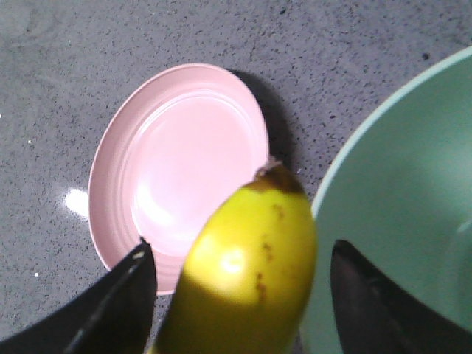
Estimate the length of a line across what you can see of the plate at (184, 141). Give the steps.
True span ~ 18.9 cm
Edges: (102, 261), (234, 76)
Span in pixels = sqrt((234 - 102)**2 + (261 - 76)**2) = 227 px
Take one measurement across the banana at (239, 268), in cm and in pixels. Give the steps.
True span ~ 3.4 cm
Edges: (191, 249), (308, 296)
Span in pixels = sqrt((308 - 191)**2 + (296 - 249)**2) = 126 px
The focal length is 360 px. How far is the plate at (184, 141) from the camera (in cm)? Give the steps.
Depth = focal length * true span / span in pixels = 360 * 18.9 / 227 = 30.0 cm
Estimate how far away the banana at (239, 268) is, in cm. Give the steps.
Depth = focal length * true span / span in pixels = 360 * 3.4 / 126 = 9.7 cm
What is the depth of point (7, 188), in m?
0.47
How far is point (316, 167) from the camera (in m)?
0.26
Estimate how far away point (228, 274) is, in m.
0.09
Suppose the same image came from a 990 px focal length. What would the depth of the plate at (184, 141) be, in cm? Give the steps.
Depth = focal length * true span / span in pixels = 990 * 18.9 / 227 = 82.4 cm
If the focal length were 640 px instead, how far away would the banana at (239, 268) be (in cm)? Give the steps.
Depth = focal length * true span / span in pixels = 640 * 3.4 / 126 = 17.3 cm
